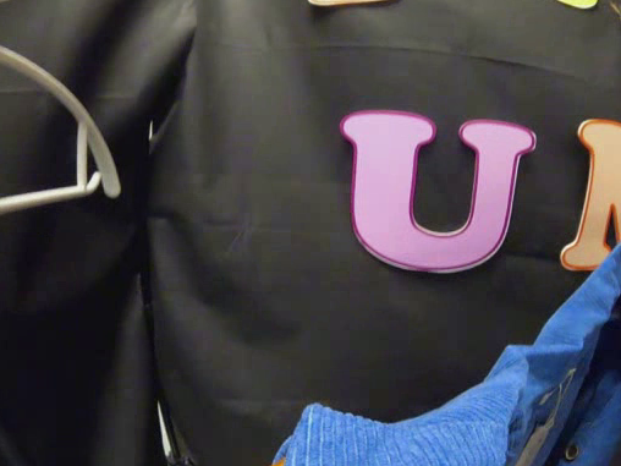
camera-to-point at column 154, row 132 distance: 60 cm
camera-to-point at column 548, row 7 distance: 51 cm
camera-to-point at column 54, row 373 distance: 44 cm
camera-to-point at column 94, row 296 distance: 52 cm
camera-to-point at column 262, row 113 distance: 62 cm
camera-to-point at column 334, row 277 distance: 64 cm
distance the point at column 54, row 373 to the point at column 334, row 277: 48 cm
